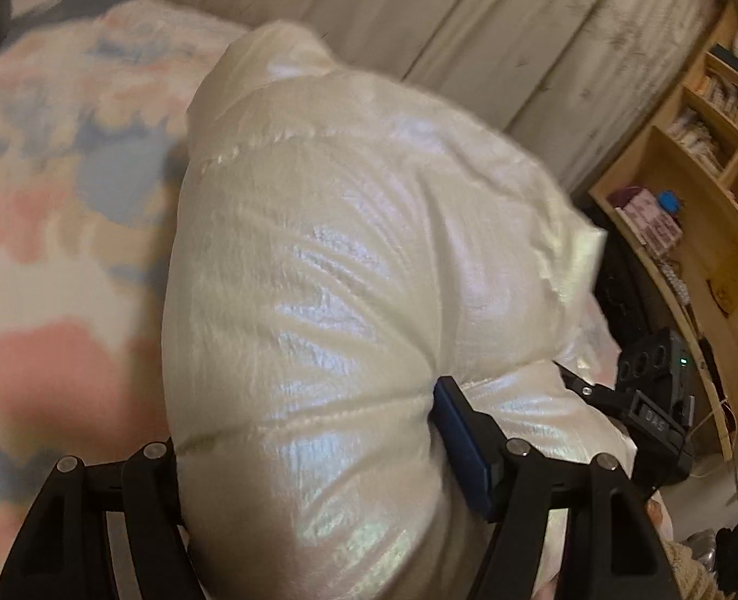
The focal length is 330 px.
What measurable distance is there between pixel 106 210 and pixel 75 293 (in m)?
0.080

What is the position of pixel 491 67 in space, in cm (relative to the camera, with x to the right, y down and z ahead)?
(52.7, -93.7, 104.1)

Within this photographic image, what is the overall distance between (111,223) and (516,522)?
0.279 metres

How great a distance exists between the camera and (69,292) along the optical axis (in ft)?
0.473

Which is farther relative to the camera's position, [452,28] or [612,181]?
[612,181]

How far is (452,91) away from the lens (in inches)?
44.09

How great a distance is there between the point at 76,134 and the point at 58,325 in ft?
0.699

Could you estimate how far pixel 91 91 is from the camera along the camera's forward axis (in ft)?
0.752

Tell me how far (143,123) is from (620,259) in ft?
5.541

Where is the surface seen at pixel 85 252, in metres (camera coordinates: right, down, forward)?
(-0.192, -0.031, 0.163)

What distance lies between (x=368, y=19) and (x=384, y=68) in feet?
0.687

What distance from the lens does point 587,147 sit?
49.83 inches

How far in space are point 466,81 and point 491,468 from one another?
4.663ft

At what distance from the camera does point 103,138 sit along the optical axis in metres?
0.214

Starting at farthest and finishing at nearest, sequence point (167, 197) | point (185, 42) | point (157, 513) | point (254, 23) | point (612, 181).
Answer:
point (612, 181), point (254, 23), point (185, 42), point (167, 197), point (157, 513)

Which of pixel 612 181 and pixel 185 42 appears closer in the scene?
pixel 185 42

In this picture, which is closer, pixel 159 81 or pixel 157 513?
pixel 157 513

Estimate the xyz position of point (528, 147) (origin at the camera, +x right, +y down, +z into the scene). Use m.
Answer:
(0.763, -0.704, 1.308)

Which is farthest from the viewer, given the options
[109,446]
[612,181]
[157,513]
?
[612,181]

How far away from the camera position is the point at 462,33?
929 millimetres

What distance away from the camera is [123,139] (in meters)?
0.229

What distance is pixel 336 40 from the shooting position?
0.913 m

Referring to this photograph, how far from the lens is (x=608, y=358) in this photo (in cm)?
78.3
